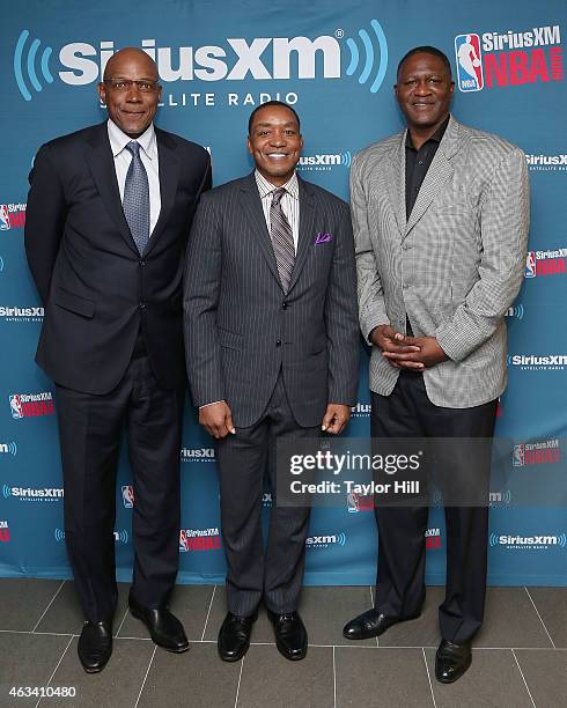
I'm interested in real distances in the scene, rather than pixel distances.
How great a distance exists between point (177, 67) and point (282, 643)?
2.04 metres

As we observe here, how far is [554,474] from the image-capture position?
3.00 metres

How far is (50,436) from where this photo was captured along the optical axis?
119 inches

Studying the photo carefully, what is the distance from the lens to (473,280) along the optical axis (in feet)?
7.77

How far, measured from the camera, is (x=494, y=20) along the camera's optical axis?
2.65m

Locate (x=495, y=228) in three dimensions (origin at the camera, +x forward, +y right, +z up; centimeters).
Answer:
(227, 63, 37)

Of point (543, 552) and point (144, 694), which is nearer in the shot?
point (144, 694)

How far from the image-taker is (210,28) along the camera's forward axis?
269 cm

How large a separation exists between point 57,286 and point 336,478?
1.30 m

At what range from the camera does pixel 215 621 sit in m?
2.81

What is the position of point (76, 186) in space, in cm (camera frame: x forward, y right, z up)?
(232, -63, 51)

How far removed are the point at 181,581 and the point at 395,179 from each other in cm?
179

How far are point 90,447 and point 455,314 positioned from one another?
4.03 ft

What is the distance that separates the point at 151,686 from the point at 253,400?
971 mm

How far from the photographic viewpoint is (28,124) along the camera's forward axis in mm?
2758

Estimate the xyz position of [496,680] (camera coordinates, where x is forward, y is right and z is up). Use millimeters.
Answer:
(2465, 687, -1052)

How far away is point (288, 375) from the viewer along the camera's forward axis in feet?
7.98

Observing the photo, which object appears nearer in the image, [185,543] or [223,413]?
[223,413]

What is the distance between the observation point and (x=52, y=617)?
2.85m

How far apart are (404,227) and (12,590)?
208 centimetres

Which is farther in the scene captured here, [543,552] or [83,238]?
[543,552]
